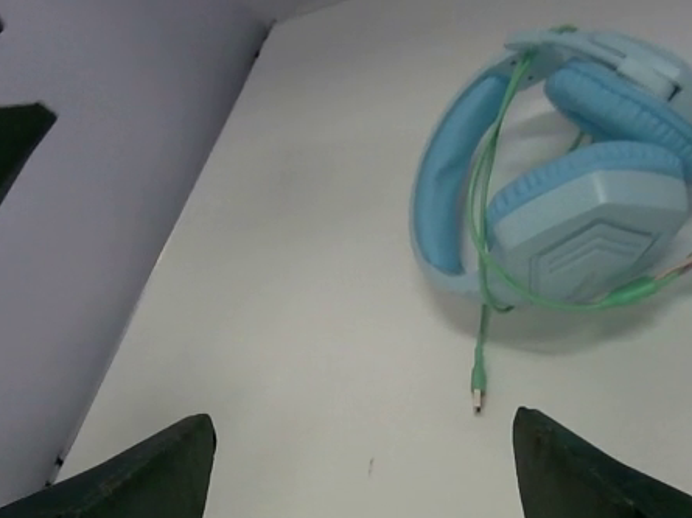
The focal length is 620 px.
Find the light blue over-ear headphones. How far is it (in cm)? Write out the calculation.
Pixel: (569, 237)
Edges: (467, 294), (691, 70)
Size in the image = sqrt((691 - 467)^2 + (294 - 70)^2) = 317 px
True size ≈ 17.1 cm
Depth = focal length * true size / size in the image = 620 * 17.1 / 317 = 33.4 cm
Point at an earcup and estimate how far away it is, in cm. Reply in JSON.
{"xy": [587, 92], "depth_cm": 33.9}
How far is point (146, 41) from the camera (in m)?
0.758
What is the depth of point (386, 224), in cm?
52.9
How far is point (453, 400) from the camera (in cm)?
41.7
